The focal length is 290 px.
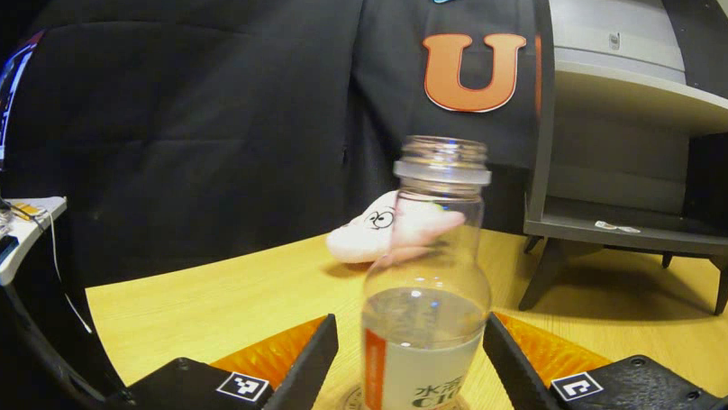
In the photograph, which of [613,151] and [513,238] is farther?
[513,238]

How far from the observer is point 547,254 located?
26.9cm

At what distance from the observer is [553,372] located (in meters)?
0.070

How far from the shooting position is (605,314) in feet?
0.804

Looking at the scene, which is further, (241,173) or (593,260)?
(241,173)

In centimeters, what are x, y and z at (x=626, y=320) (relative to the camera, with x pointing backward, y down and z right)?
(-21.5, 17.8, 31.9)

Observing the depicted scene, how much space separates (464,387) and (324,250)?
0.363m

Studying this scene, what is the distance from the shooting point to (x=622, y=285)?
301 millimetres

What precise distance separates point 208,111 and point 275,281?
58.8cm

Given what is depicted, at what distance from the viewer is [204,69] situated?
620 millimetres

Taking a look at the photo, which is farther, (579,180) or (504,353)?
(579,180)

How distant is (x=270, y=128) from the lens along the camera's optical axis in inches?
30.38

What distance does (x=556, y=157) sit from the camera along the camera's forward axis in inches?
17.04

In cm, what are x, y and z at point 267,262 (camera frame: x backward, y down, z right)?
(-43.0, 10.4, -15.7)

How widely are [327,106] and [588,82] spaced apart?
29.55 inches

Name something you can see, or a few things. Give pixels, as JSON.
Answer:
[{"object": "uncapped clear plastic bottle", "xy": [426, 299]}]

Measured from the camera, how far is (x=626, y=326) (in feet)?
0.669

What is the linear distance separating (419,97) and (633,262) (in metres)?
0.746
